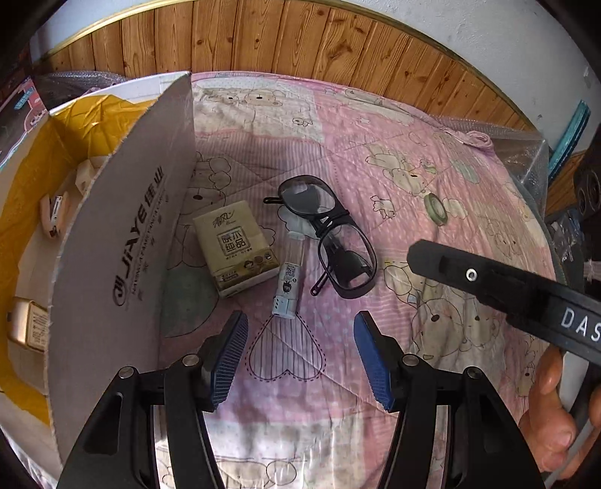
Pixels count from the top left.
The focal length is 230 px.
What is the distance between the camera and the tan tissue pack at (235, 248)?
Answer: Looks like 18.2 cm.
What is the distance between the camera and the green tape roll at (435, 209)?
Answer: Looks like 29.2 cm.
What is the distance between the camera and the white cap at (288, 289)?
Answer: Looks like 19.3 cm.
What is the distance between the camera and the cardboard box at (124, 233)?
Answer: Looks like 10.5 cm.
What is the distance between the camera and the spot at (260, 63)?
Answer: Looks like 36.8 cm.
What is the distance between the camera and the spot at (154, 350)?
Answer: Looks like 14.4 cm.
